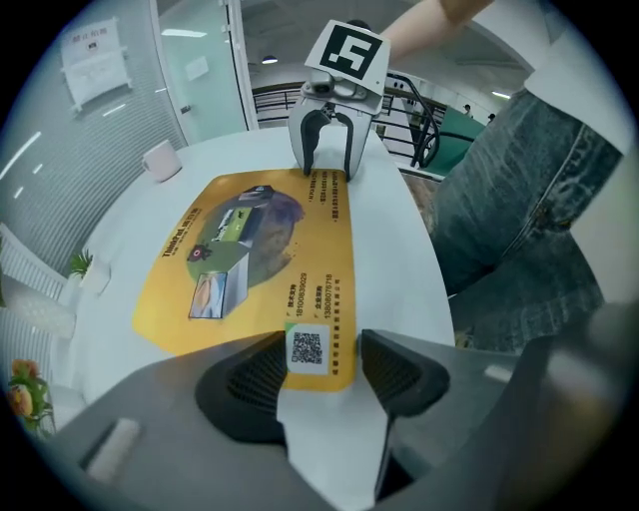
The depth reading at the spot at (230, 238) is 6.1 in.
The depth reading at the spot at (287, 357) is 3.8 in.
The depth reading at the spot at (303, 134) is 6.9 in.
